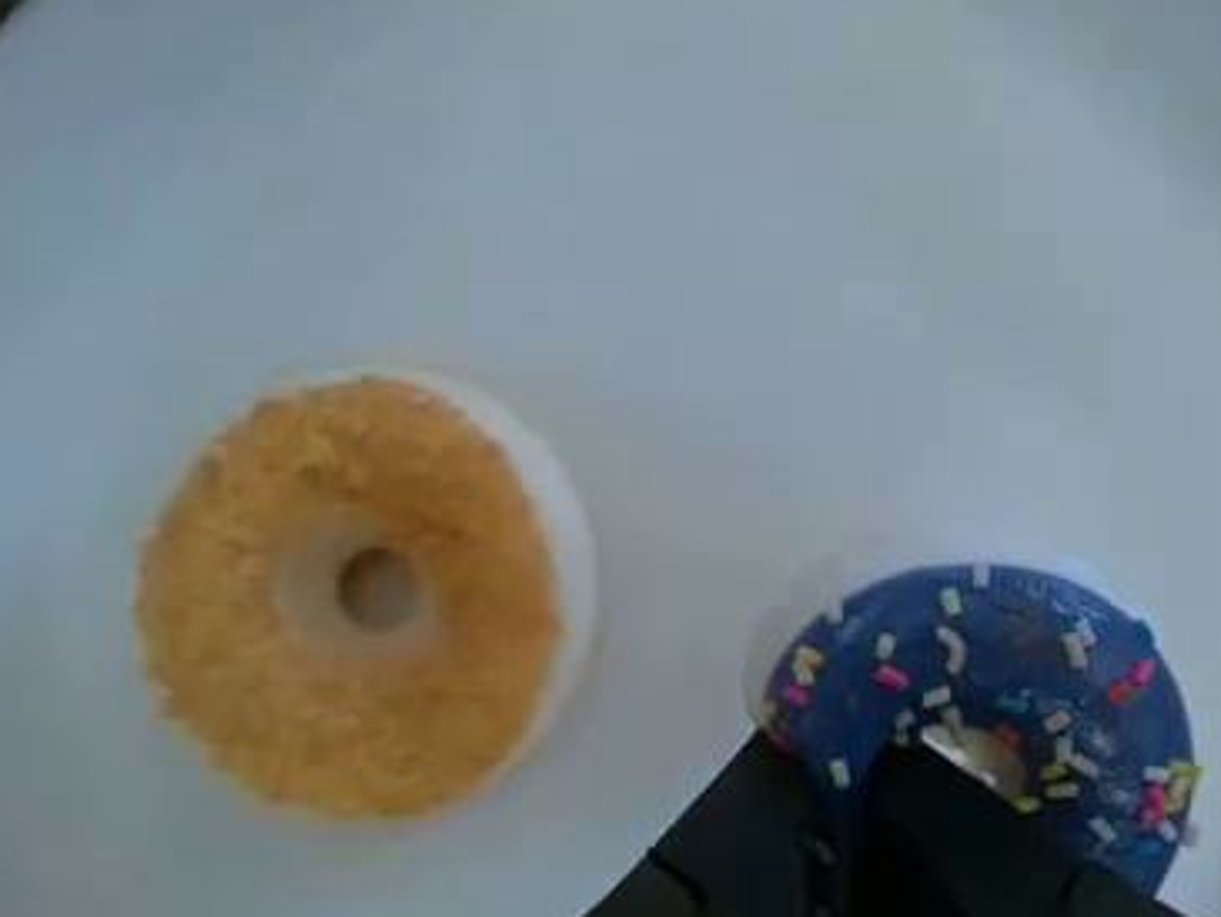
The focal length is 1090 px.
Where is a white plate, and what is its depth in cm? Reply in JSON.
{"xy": [975, 249], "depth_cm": 14.3}
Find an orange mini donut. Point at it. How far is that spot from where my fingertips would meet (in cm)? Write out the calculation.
Where the fingertips would meet: at (793, 766), depth: about 11.0 cm
Orange mini donut: at (352, 620), depth: about 11.3 cm
Forward = object depth - fingertip depth = 11.3 - 11.0 = 0.3 cm
Right of the fingertips: about -4.6 cm
Down from the fingertips: about -1.4 cm
Total distance = sqrt(forward^2 + right^2 + down^2) = sqrt(0.3^2 + (-4.6)^2 + (-1.4)^2) = 4.8 cm
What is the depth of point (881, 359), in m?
0.143
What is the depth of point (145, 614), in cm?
10.9
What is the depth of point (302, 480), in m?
0.109
